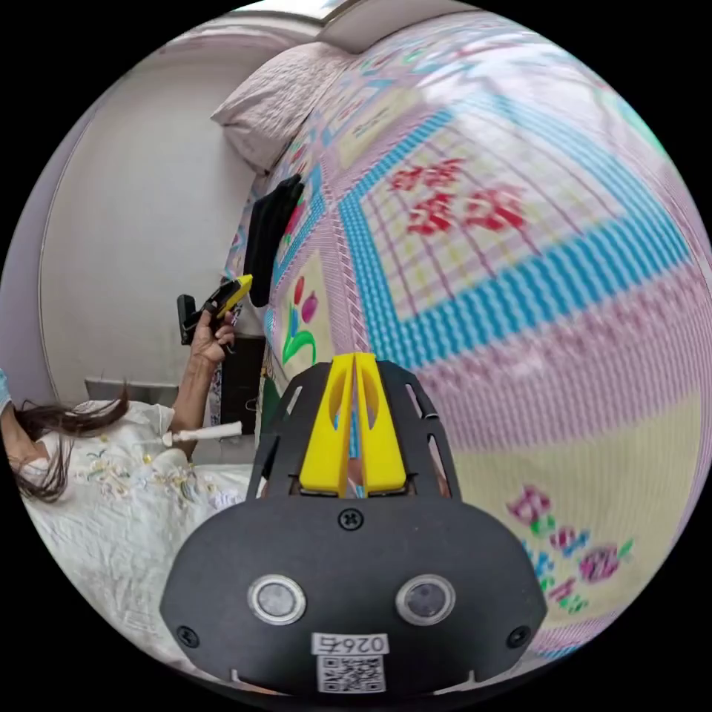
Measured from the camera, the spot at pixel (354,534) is 1.7 inches away.
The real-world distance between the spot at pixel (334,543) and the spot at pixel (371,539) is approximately 0.4 inches.
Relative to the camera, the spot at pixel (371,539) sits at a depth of 1.6 inches.
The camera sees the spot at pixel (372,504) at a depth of 1.9 inches.
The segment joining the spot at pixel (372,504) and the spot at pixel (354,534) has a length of 0.4 inches.
